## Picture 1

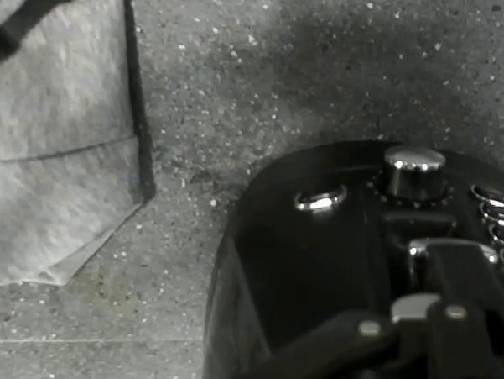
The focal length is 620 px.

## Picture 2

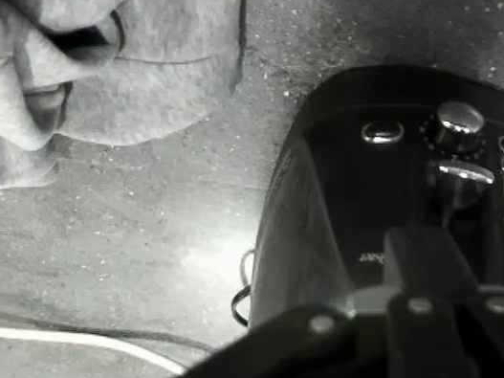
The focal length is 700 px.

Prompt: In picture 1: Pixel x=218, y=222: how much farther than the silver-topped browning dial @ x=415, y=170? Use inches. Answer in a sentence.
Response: Along the optical axis, pixel x=218, y=222 lies beyond the silver-topped browning dial @ x=415, y=170 by 4.1 inches.

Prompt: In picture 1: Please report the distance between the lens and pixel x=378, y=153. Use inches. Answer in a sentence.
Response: Pixel x=378, y=153 sits 10.8 inches from the camera.

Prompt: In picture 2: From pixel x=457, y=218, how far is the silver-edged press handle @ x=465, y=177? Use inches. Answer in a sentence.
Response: The real-world distance between pixel x=457, y=218 and the silver-edged press handle @ x=465, y=177 is approximately 0.8 inches.

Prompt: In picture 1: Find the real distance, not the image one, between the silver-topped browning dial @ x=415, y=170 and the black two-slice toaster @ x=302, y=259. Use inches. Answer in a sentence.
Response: The straight-line distance between the silver-topped browning dial @ x=415, y=170 and the black two-slice toaster @ x=302, y=259 is 2.1 inches.

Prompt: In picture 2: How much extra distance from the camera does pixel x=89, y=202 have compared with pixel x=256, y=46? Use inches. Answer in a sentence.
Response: From the camera, pixel x=89, y=202 is more distant than pixel x=256, y=46 by 4.8 inches.

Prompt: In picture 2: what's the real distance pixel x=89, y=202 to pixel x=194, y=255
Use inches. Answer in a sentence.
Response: The straight-line distance between pixel x=89, y=202 and pixel x=194, y=255 is 3.6 inches.

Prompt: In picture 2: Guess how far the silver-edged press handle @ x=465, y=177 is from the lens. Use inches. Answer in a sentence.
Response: The silver-edged press handle @ x=465, y=177 sits 13.1 inches from the camera.

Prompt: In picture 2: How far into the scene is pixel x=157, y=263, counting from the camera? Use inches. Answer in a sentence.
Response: The depth of pixel x=157, y=263 is 22.8 inches.

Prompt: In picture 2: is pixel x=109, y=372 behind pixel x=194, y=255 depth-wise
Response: yes

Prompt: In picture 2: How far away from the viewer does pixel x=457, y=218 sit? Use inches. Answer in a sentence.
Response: The camera depth at pixel x=457, y=218 is 13.0 inches.

